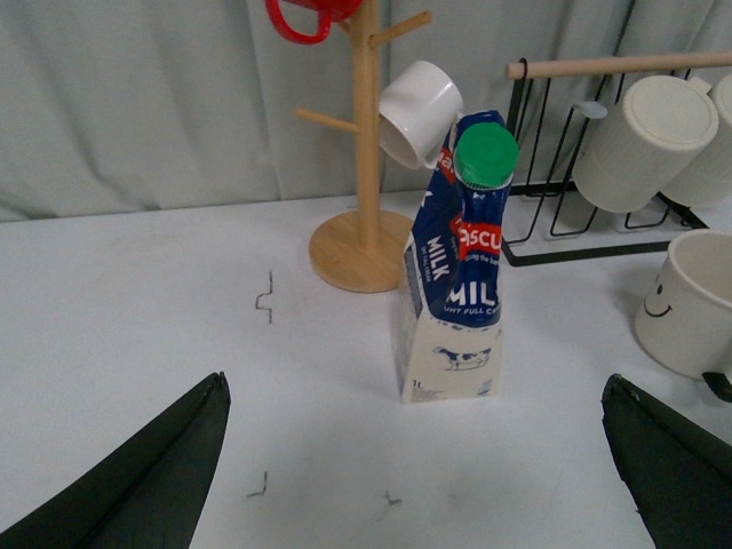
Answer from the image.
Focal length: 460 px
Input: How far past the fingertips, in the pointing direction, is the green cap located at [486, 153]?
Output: Approx. 139 millimeters.
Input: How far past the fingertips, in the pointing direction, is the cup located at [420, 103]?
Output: Approx. 326 millimeters.
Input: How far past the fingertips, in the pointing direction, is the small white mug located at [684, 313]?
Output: Approx. 195 millimeters.
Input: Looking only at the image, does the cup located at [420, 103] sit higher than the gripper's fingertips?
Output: Yes.
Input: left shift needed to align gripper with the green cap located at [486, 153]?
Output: No.
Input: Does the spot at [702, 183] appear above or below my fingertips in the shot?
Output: Above.
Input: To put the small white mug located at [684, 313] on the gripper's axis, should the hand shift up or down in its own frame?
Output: Down.
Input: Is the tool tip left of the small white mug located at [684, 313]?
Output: Yes.
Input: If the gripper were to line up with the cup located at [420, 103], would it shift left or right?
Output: right
